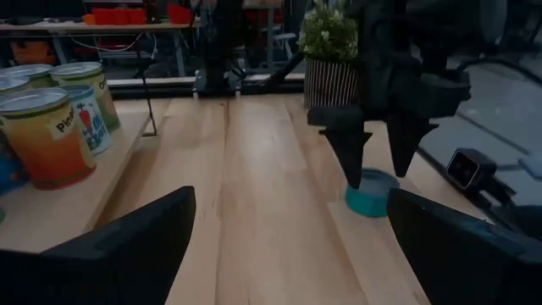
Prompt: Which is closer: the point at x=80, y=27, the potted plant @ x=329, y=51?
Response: potted plant @ x=329, y=51

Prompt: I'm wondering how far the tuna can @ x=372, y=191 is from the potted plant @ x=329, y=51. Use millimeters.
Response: 314

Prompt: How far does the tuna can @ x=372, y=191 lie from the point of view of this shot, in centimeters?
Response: 33.5

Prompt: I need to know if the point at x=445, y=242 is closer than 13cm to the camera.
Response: Yep.

